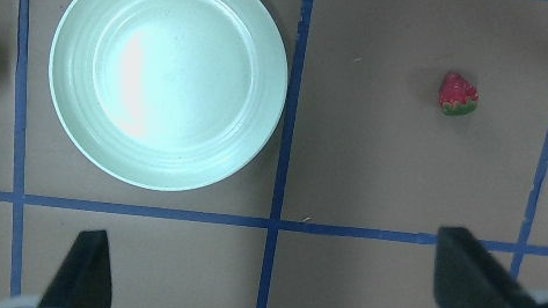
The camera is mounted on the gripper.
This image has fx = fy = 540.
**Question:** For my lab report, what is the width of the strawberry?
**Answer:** Roughly 3.0cm.

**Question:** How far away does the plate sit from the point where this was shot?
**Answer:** Roughly 46.3cm.

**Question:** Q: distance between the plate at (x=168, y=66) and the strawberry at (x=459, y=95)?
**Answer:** Roughly 24.5cm.

